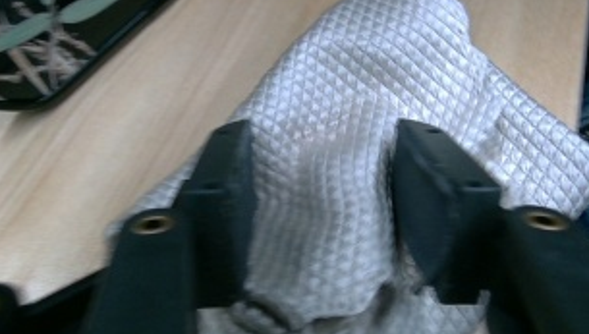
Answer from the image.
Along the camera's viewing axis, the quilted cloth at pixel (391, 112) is 9.9 centimetres out.
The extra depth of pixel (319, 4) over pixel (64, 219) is 3.5 centimetres.
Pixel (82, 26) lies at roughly 11.7 centimetres from the camera.
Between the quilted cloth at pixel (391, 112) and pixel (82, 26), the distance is 8.8 centimetres.
